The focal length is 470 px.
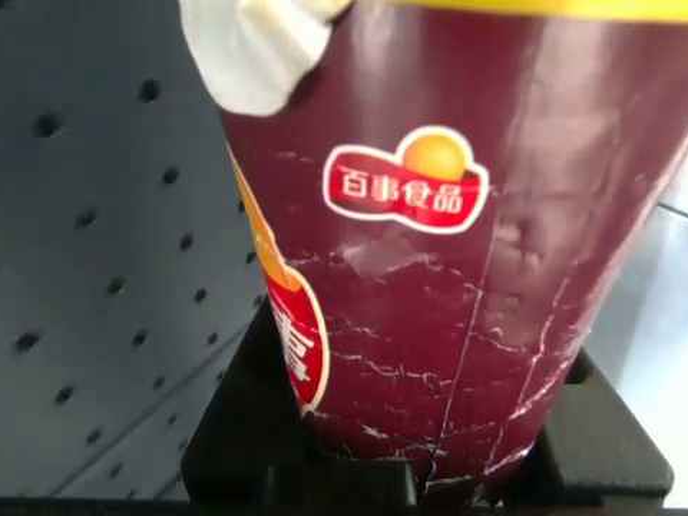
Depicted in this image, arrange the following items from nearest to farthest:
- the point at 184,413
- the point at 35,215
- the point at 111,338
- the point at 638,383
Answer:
the point at 35,215 → the point at 111,338 → the point at 184,413 → the point at 638,383

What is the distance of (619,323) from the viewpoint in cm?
29.3

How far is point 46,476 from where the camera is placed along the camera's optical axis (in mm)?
142

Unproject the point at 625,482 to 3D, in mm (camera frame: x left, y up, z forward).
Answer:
(-41, -33, 66)

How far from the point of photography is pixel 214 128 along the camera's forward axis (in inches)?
5.29

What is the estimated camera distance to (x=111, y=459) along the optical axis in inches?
6.42

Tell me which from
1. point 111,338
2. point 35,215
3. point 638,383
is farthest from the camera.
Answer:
point 638,383

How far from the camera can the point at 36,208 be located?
10.4 centimetres

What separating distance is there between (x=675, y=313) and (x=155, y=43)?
0.34 meters

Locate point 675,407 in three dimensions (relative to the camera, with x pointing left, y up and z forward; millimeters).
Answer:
(-183, -82, 249)

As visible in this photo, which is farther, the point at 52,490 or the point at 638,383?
the point at 638,383

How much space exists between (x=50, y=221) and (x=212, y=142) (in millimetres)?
48

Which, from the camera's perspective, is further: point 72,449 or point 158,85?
point 72,449

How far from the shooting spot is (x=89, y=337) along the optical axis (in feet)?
0.43

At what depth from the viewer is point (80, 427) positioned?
145 millimetres

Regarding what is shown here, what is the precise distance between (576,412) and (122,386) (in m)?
0.13

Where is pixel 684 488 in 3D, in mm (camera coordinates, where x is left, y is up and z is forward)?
(-163, -110, 216)

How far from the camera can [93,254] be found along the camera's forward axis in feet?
0.40

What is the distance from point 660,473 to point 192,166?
0.13 metres

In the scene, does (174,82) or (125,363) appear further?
(125,363)

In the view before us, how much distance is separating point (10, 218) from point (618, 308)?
324 millimetres

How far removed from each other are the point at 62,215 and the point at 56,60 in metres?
0.03

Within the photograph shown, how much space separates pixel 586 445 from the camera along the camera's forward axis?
0.07 meters
